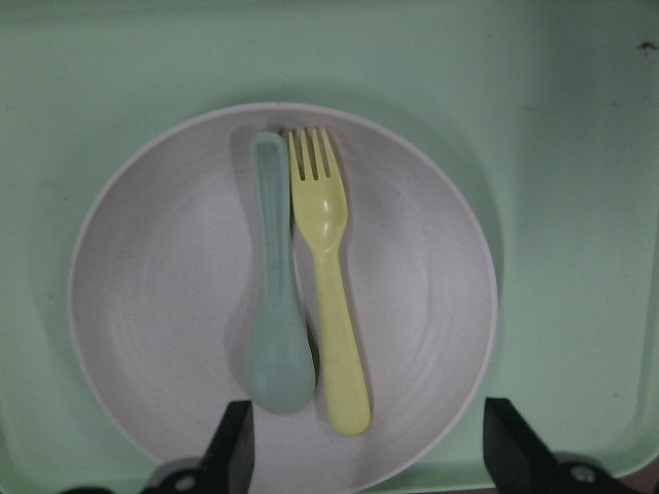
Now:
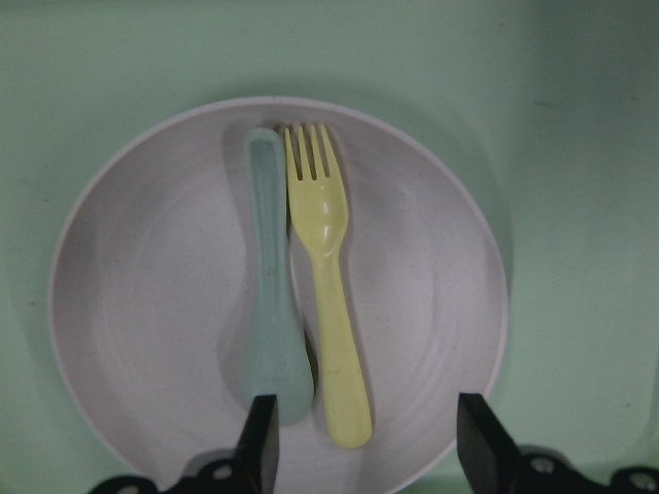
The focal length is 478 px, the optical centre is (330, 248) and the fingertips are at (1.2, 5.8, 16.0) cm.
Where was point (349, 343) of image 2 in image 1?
[348, 334]
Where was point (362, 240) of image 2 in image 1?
[361, 236]
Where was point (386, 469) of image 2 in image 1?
[384, 455]
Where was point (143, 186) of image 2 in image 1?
[156, 187]
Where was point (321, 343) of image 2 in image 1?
[322, 333]
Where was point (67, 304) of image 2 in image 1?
[85, 297]
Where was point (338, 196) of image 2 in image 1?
[337, 195]
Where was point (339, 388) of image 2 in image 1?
[338, 377]
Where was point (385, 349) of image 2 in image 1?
[383, 340]
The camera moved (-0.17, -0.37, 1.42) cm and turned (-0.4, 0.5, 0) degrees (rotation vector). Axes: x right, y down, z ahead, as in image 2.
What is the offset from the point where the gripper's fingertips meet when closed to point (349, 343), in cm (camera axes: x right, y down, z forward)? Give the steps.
Match in image 1: (348, 334)
Lens distortion: small, but the shift is too small to rely on once the turn is undone
Depth by eye ≈ 22.7 cm
Right of the camera = (x − centre x) × depth / focal length = (349 − 330) × 22.7 / 478 = 0.9 cm
Down from the camera = (y − centre y) × depth / focal length = (343 − 248) × 22.7 / 478 = 4.5 cm
Offset = (right, down, depth) − fingertips = (0.9, 4.5, 22.7) − (1.2, 5.8, 16.0) = (-0.3, -1.3, 6.7) cm
Between the fingers? no
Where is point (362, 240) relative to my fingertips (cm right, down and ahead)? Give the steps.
Match in image 1: (361, 236)
Lens distortion: small
With the camera's turn undone = (361, 236) rotated by (0.4, -0.5, 0) degrees = (357, 233)
Shift in y = 233 − 240 = -7 px, too small to triangulate
Depth by eye ≈ 22.4 cm
Right of the camera = (x − centre x) × depth / focal length = (362 − 330) × 22.4 / 478 = 1.5 cm
Down from the camera = (y − centre y) × depth / focal length = (240 − 248) × 22.4 / 478 = -0.4 cm
Offset = (right, down, depth) − fingertips = (1.5, -0.4, 22.4) − (1.2, 5.8, 16.0) = (0.3, -6.2, 6.4) cm
Between the fingers? no
